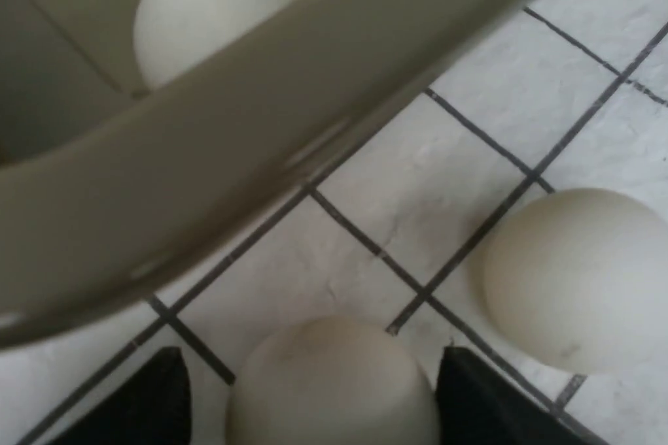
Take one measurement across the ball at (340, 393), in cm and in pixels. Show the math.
Physical span ≈ 3.7 cm
Edges: (231, 393), (432, 393)
Apparent span = 432 − 231 = 201 px
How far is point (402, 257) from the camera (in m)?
0.146
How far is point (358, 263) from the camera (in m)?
0.145
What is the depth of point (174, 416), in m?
0.104
